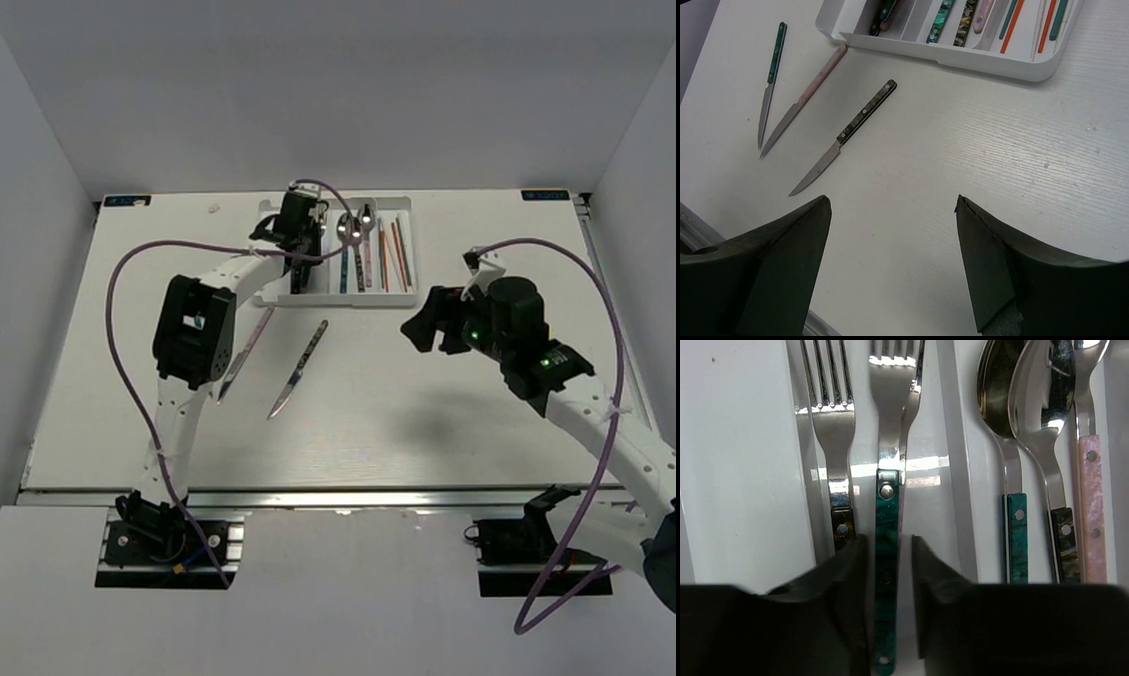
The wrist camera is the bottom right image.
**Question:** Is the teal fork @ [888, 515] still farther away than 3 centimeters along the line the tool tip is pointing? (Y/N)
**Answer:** N

